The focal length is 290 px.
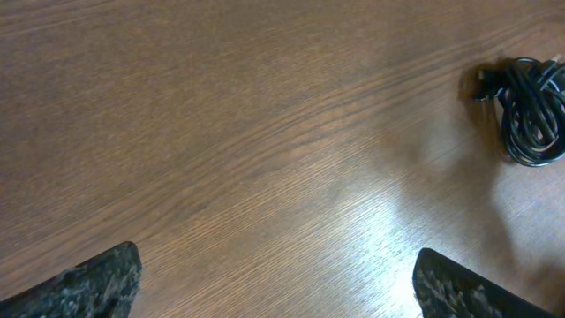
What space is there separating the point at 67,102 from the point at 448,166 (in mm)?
351

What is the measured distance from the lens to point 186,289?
0.219m

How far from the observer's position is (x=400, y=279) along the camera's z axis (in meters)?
0.276

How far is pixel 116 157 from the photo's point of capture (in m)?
0.212

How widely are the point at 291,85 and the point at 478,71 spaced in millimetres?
233

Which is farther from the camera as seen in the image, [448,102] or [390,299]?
[448,102]

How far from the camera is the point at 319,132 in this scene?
10.37 inches

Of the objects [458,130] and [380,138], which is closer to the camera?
[380,138]

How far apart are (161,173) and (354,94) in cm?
18.7

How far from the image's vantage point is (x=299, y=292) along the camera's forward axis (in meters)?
0.245

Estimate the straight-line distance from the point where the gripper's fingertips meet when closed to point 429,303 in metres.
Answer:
0.048

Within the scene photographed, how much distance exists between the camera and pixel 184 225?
22.2cm

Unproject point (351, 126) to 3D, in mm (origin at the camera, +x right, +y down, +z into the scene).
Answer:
(65, -31, 274)

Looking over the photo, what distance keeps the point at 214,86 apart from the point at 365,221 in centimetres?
18.2

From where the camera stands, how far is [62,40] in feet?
0.685

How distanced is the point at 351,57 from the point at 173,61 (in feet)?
0.542

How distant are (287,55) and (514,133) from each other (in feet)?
0.868

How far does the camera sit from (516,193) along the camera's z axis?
0.332 metres

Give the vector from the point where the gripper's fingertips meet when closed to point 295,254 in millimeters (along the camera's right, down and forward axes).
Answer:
(11, 48, 151)

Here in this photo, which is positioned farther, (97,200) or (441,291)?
(97,200)

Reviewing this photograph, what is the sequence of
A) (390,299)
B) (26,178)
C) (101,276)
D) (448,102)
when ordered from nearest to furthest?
(101,276)
(26,178)
(390,299)
(448,102)

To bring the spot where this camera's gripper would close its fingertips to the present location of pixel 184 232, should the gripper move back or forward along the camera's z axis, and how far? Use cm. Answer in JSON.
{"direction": "forward", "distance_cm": 12.6}

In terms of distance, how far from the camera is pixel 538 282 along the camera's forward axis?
33.0cm

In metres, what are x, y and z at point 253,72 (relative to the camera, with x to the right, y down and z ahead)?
(-0.026, -0.076, 0.250)

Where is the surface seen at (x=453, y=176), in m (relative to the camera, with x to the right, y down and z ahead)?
(0.182, 0.018, 0.306)

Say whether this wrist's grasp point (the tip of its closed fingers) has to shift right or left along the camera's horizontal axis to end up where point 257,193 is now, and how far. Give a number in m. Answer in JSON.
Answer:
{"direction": "left", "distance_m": 0.021}

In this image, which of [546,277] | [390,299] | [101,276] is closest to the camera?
[101,276]
